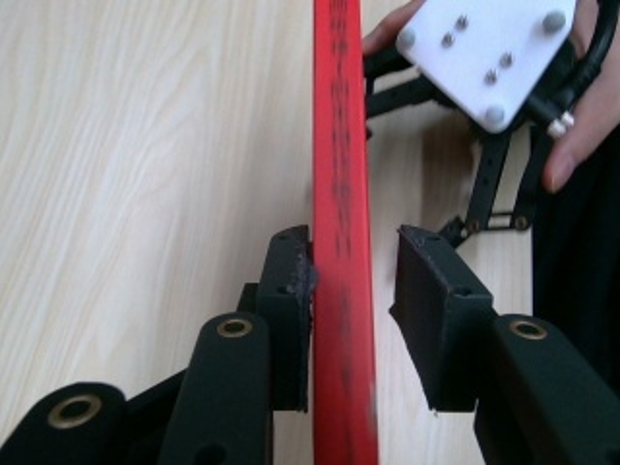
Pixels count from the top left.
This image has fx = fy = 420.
Distance from the spot at pixel (254, 22) to the spot at pixel (173, 270)? Give it in cm.

Around 19.3 centimetres.

I'd like the distance from the camera to the spot at pixel (254, 22). Give it in cm.

Around 31.4 centimetres.

Need depth of the spot at pixel (173, 270) from the camera. Give it in cm.

Around 26.0 centimetres.

distance from camera to the spot at pixel (123, 279)? Give it in cm.

Around 25.8 centimetres.

